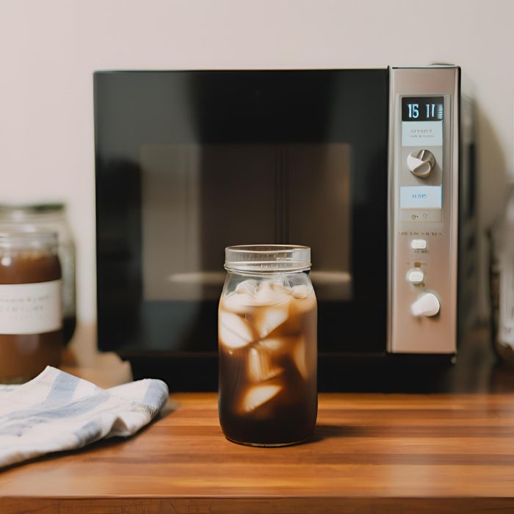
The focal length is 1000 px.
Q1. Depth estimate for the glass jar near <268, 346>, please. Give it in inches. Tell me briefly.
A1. Estimated at 34.1 inches.

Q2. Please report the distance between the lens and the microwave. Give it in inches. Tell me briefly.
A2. Roughly 41.0 inches.

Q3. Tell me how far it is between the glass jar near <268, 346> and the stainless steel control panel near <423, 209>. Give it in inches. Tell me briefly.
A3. Just about 9.9 inches.

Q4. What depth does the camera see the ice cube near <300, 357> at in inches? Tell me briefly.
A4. Depth: 34.5 inches.

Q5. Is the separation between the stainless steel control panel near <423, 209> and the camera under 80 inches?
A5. yes

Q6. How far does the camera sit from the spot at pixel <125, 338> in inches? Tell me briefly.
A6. Approximately 41.0 inches.

